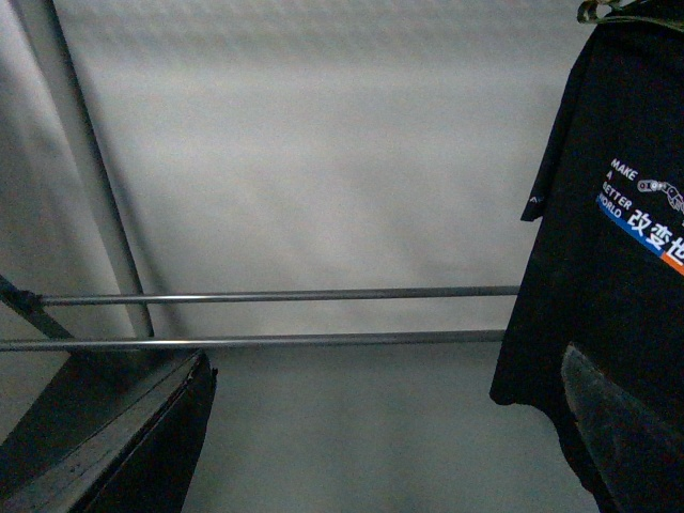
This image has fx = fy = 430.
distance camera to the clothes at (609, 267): 65.2 cm
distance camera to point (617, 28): 55.8 cm
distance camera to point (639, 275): 59.7 cm
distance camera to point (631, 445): 7.9 cm
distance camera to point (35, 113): 113.1 cm
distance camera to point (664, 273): 55.8 cm
